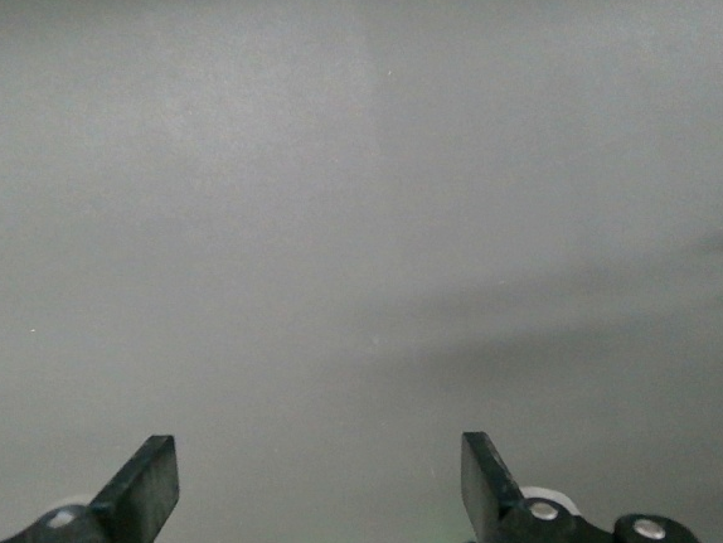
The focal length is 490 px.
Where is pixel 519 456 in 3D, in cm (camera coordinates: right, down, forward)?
(19.3, 22.7, 59.5)

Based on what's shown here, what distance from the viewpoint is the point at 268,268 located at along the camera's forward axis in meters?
0.55

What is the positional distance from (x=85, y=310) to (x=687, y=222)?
2.267 ft

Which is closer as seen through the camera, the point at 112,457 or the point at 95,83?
the point at 95,83

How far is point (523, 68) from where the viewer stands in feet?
1.69

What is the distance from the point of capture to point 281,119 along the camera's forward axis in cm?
52.3

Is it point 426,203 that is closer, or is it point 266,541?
point 426,203

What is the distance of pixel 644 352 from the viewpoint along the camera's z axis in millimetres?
573

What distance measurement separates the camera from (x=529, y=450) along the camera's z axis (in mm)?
594

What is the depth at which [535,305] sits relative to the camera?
0.56 meters

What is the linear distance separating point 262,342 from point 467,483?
0.45 meters

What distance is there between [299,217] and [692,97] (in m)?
0.44

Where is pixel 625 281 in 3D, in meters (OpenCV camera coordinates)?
(0.300, 0.012, 0.558)

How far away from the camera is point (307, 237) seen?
0.55 m

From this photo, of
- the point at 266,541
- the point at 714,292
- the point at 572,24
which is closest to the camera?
the point at 572,24

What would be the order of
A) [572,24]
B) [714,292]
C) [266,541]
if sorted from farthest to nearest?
[266,541] → [714,292] → [572,24]

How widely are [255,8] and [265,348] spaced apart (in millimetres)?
367

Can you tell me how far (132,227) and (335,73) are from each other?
280 millimetres

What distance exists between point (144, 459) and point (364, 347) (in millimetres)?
444

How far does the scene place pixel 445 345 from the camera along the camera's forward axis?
1.868ft

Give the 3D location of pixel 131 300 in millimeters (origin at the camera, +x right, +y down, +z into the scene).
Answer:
(-266, 34, 556)

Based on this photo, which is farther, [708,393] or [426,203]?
[708,393]

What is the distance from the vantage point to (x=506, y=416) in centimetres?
58.5
